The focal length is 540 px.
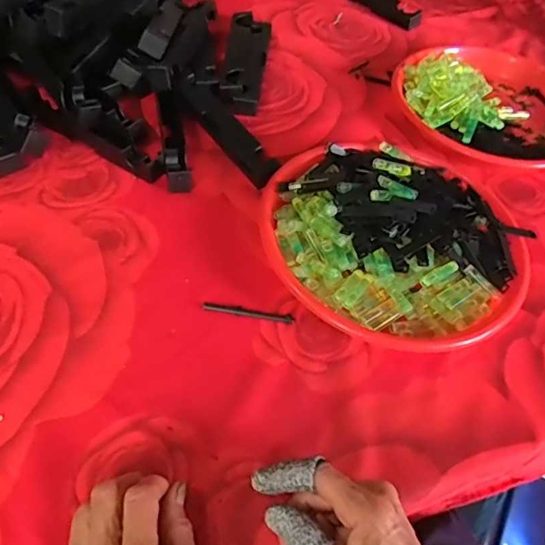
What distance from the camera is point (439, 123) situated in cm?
64.0

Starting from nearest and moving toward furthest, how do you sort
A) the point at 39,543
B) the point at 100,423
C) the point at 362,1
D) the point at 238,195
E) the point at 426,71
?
the point at 39,543
the point at 100,423
the point at 238,195
the point at 426,71
the point at 362,1

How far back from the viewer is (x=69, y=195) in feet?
1.811

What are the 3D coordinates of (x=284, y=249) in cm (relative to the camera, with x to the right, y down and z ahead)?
(1.1, -2.2, 49.8)

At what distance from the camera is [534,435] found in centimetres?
43.5

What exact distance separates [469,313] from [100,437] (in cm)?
32.1

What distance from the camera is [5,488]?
1.275 ft

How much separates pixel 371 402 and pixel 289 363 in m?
0.072

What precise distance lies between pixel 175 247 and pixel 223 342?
11.4 cm

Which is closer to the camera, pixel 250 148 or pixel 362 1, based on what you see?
pixel 250 148

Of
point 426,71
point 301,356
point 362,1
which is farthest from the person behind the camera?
point 362,1

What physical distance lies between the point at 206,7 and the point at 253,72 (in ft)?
0.375

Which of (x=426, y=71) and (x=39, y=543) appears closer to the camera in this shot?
(x=39, y=543)

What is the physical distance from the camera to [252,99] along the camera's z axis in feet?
2.171

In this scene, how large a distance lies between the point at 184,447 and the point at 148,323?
11.2 centimetres

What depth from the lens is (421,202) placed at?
0.501 meters

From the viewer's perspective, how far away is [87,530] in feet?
1.111

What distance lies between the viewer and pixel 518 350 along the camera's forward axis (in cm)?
48.0

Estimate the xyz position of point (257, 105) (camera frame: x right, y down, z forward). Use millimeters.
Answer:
(-18, -208, 659)

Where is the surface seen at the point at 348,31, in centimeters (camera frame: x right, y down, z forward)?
(11.7, -37.1, 80.4)

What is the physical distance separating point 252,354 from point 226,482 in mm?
102

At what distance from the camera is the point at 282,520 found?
1.161 feet
